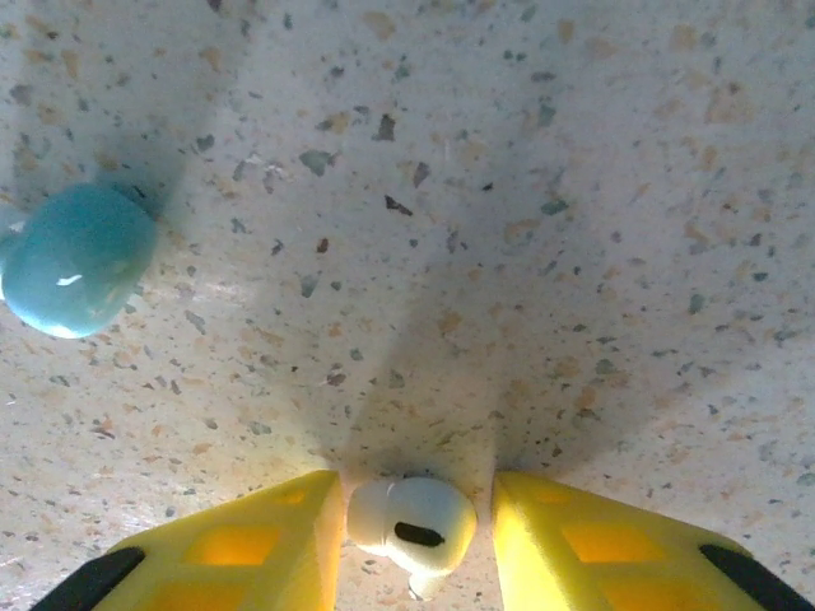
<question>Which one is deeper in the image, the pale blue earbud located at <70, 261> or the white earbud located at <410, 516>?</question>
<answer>white earbud</answer>
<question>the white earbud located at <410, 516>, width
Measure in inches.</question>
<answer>0.8</answer>
